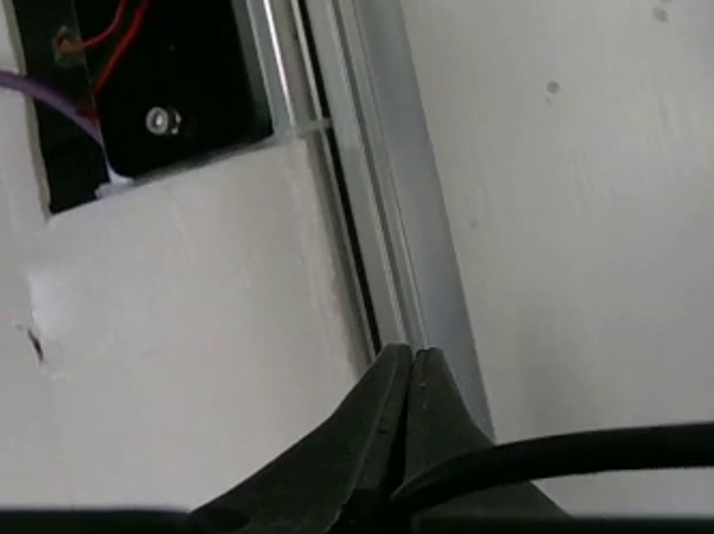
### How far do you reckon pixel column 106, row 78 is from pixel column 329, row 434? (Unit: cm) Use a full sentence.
The straight-line distance between pixel column 106, row 78 and pixel column 329, row 434 is 26.4 cm.

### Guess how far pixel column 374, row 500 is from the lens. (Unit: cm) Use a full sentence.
The estimated depth of pixel column 374, row 500 from the camera is 8.1 cm.

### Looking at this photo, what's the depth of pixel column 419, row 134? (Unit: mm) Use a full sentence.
The camera is separated from pixel column 419, row 134 by 285 mm.

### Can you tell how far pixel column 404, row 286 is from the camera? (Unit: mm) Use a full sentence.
Looking through the camera, pixel column 404, row 286 is about 292 mm away.

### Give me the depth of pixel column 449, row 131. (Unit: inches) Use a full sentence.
Seen from the camera, pixel column 449, row 131 lies at a depth of 11.0 in.

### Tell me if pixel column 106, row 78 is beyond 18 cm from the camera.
yes

